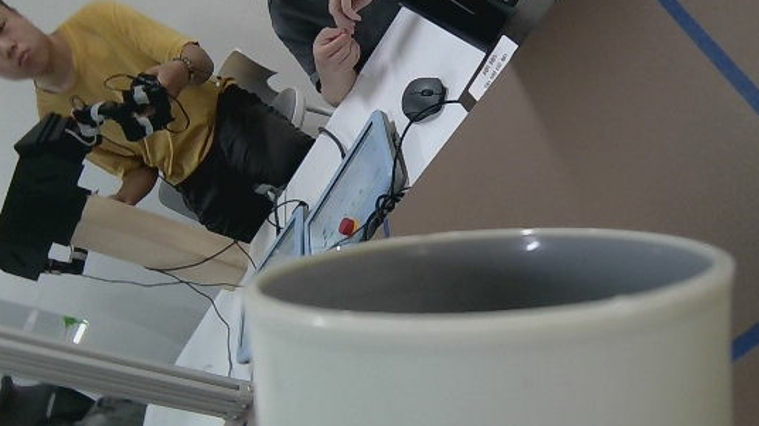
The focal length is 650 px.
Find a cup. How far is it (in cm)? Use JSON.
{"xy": [507, 388], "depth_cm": 9.1}
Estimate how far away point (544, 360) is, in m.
0.091
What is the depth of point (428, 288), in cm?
17.4
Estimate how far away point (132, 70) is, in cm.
194.1
